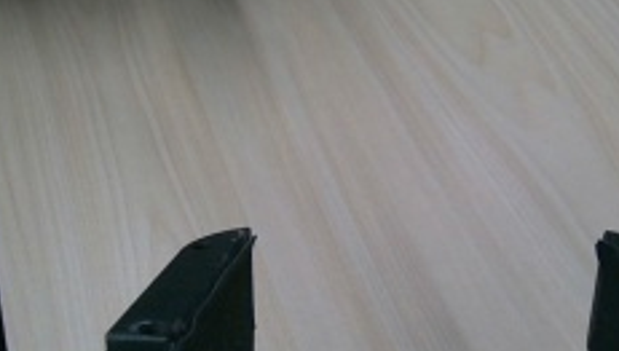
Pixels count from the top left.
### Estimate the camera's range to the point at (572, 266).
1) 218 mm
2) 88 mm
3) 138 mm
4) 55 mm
1)

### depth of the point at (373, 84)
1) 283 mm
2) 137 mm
1)

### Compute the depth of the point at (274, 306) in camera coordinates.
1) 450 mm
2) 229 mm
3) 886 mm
2)

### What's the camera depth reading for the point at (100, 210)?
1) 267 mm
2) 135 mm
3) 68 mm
1)

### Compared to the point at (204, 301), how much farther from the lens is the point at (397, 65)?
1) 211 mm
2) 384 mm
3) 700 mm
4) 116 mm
1)

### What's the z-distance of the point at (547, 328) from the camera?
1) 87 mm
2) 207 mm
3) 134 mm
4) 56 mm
2)

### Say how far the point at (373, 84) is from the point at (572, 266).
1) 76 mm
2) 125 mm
2)

